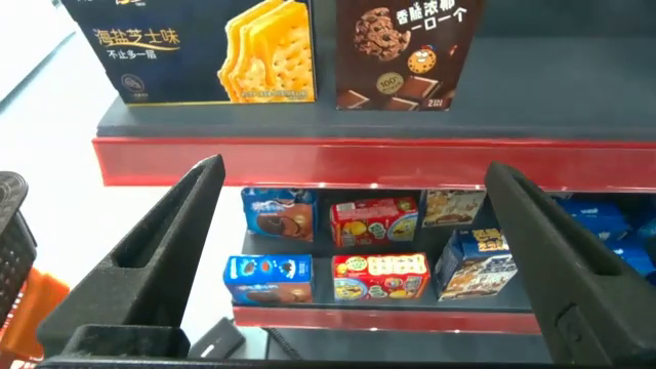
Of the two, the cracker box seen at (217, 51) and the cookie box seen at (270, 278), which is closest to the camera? cracker box
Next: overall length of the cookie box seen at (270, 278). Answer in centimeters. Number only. 13.2
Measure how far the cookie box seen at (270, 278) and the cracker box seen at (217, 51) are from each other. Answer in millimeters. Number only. 352
